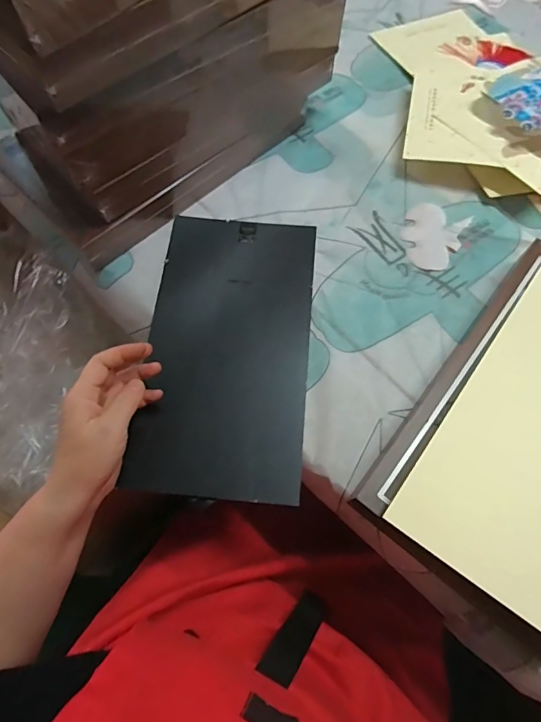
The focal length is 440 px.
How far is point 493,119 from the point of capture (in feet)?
1.815

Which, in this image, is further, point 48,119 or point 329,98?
point 329,98

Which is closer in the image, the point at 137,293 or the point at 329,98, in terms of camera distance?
the point at 137,293

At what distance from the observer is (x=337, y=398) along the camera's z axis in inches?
17.62

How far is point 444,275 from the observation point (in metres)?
0.512

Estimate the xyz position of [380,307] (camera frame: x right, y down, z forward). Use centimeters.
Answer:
(12.3, -6.0, 49.3)

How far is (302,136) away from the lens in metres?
0.598

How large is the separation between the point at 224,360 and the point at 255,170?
27.0cm

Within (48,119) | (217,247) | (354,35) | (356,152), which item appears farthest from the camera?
(354,35)

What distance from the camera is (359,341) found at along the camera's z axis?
475 millimetres

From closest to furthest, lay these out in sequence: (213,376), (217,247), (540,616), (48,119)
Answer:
(540,616), (48,119), (213,376), (217,247)

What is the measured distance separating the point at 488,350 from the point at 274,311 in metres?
0.219

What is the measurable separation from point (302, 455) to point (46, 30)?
1.264 feet

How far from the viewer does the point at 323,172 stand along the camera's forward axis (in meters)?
0.572

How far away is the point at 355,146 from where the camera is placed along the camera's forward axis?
0.590m

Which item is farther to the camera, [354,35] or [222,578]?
[354,35]

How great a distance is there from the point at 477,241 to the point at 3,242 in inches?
25.50

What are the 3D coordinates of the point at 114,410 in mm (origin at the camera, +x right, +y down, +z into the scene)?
(-125, 39, 353)

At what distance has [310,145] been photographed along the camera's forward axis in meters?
0.590

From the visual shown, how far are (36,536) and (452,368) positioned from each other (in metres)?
0.383

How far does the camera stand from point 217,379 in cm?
46.1

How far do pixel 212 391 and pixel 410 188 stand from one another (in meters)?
0.362

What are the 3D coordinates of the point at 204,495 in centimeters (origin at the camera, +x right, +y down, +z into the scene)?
(-6.1, 12.4, 40.7)
